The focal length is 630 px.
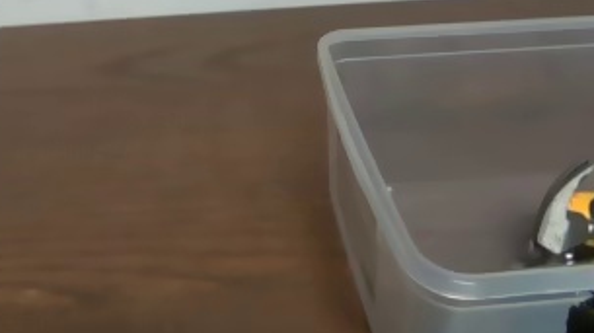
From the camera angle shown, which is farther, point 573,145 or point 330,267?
point 573,145

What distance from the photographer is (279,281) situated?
33.2 cm

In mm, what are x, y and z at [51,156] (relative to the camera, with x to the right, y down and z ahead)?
(-163, -6, 411)

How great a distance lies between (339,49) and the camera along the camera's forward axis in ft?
1.08

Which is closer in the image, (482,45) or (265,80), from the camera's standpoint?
(482,45)

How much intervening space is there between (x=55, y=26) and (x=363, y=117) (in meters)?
0.35

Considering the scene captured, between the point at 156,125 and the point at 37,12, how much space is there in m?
0.22

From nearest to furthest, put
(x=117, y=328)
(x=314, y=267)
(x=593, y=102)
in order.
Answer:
(x=117, y=328), (x=314, y=267), (x=593, y=102)

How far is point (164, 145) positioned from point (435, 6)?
32.7cm

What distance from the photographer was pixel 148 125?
1.458 feet

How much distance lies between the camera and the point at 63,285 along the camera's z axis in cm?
32.4

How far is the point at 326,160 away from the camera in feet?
1.37

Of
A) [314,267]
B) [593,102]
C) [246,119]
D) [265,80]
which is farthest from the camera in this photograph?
[265,80]

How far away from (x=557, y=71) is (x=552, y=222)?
0.317 feet

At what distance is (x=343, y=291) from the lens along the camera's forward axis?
0.33 m

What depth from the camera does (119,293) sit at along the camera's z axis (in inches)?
12.70

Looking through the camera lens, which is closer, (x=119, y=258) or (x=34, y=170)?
(x=119, y=258)

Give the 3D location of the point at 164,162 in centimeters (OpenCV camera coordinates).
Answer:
(-8.7, -0.3, 41.1)

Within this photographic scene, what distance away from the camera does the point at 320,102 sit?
475 millimetres

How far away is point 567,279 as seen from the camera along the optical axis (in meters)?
0.22

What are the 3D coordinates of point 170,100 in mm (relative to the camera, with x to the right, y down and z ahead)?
(-96, -50, 472)

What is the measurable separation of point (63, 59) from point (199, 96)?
0.445 ft

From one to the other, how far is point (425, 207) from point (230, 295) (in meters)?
0.13
